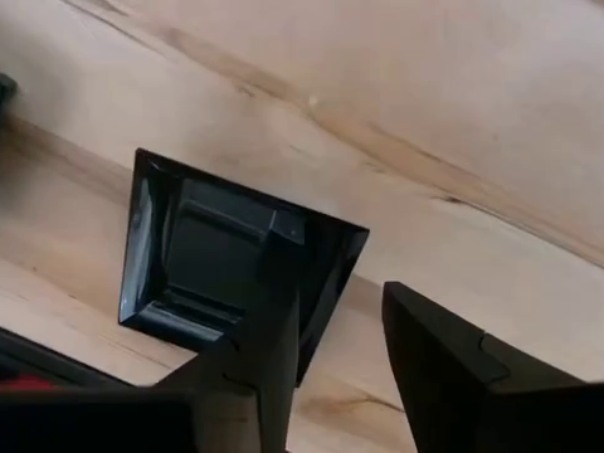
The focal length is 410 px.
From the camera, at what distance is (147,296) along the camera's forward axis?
0.450 ft

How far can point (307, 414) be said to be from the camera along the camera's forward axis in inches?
6.28

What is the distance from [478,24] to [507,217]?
50 mm

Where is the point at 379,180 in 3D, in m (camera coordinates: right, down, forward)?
(0.021, -0.013, 0.112)

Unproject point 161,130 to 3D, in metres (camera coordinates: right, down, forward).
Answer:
(-0.040, -0.027, 0.115)

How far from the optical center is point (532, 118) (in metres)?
0.098

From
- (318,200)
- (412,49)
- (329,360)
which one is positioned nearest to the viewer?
(412,49)

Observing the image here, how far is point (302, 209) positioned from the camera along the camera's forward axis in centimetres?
11.9

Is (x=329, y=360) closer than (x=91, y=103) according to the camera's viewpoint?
No

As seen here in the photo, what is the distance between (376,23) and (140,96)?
65 mm

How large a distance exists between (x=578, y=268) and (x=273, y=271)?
8.9 cm

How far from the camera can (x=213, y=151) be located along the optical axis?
11.5 centimetres

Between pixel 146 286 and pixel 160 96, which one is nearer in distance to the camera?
pixel 160 96

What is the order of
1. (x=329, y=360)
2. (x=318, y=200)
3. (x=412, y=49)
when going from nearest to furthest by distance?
(x=412, y=49), (x=318, y=200), (x=329, y=360)

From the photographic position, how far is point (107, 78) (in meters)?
0.111

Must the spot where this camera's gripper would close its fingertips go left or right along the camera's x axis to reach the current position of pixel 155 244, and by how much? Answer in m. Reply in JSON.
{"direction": "left", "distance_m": 0.058}

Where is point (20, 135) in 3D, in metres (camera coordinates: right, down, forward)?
(-0.085, -0.028, 0.123)

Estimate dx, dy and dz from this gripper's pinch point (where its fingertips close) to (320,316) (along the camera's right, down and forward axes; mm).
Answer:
(-5, 10, 22)

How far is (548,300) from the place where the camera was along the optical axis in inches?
4.73

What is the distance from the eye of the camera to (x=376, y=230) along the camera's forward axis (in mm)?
119

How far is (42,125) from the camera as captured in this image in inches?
4.74

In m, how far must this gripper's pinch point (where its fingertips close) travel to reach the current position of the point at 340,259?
0.017

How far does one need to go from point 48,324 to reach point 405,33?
0.163 meters

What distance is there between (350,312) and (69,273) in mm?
101

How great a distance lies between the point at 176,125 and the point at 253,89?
0.025 m

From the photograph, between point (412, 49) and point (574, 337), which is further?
point (574, 337)

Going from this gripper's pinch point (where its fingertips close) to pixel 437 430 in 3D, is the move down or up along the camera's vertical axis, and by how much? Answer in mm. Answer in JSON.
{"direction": "down", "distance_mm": 18}
